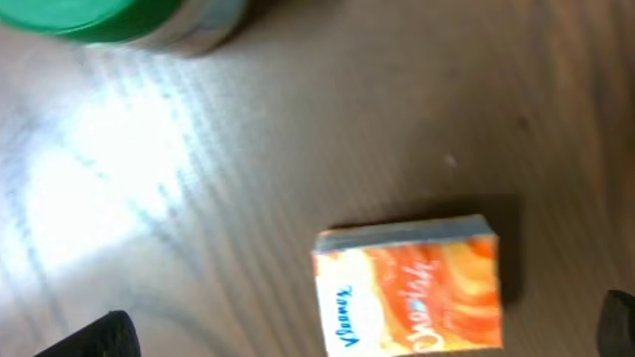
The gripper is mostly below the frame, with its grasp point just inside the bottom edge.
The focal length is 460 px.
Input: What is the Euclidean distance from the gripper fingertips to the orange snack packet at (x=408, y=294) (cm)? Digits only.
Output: 8.9
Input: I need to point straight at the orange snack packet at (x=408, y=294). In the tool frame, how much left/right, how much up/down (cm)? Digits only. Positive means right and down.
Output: 2.0, 4.7
